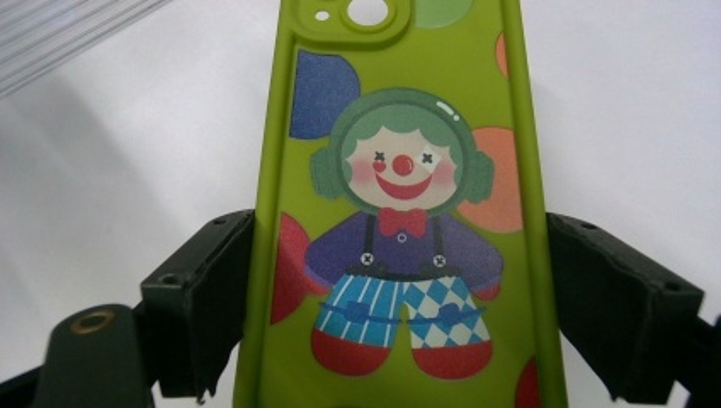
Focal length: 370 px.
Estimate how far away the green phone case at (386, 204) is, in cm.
8.5
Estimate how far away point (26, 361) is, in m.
0.130
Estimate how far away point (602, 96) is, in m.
0.168
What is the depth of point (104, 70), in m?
0.176
